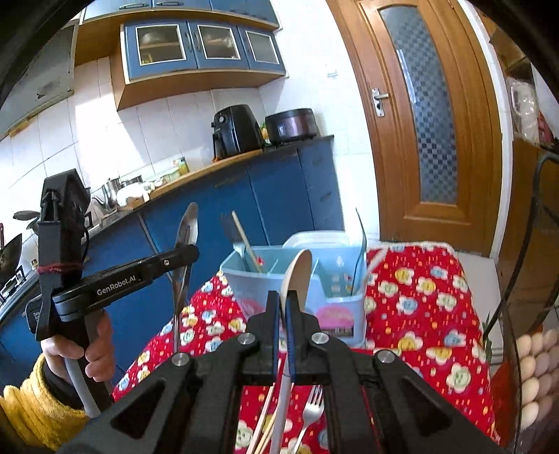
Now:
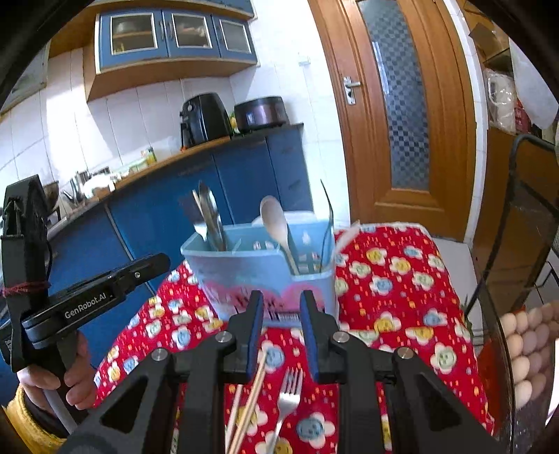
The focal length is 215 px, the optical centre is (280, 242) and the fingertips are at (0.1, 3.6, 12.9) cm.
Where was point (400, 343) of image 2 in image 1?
[420, 362]
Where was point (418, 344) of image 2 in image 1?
[436, 364]
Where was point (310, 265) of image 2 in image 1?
[342, 286]
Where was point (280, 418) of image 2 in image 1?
[304, 426]
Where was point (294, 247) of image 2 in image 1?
[328, 269]
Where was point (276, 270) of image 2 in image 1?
[311, 292]
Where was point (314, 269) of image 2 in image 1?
[346, 290]
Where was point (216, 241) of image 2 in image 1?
[253, 261]
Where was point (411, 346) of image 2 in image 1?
[429, 365]
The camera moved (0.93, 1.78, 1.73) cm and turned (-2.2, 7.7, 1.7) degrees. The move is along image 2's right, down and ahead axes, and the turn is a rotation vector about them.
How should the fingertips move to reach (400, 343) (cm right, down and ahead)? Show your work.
Same point in image 1: (420, 362)
Lens distortion: too large to triangulate
Depth ≈ 20.8 cm
Right of the camera ≈ 14.5 cm
Down from the camera ≈ 12.1 cm
From the fingertips = (right, down, depth) - fingertips = (14.5, 12.1, 20.8) - (0.1, 3.6, 12.9) = (14.4, 8.5, 7.9) cm
Between the fingers? no
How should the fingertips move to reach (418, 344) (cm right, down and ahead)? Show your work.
Same point in image 1: (436, 364)
Lens distortion: too large to triangulate
Depth ≈ 19.8 cm
Right of the camera ≈ 16.7 cm
Down from the camera ≈ 12.4 cm
From the fingertips = (right, down, depth) - fingertips = (16.7, 12.4, 19.8) - (0.1, 3.6, 12.9) = (16.6, 8.8, 6.9) cm
Between the fingers? no
